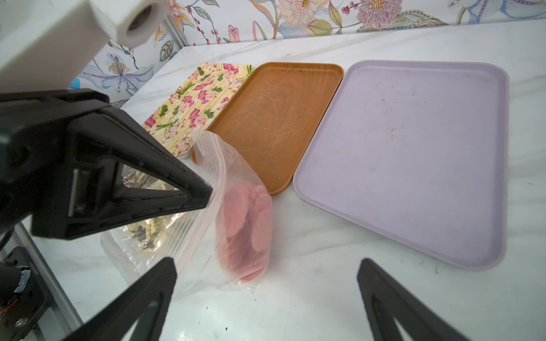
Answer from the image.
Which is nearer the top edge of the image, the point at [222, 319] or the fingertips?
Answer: The fingertips
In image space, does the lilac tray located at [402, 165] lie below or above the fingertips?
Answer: Above
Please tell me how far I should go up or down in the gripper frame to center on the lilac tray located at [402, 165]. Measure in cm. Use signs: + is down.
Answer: 2.9
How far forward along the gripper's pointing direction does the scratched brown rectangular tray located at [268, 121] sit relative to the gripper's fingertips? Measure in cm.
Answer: 31.5
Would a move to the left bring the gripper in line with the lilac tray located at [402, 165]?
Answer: No
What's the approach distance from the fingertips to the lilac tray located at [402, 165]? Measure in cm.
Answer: 16.8
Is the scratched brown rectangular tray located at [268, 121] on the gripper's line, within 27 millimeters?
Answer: Yes
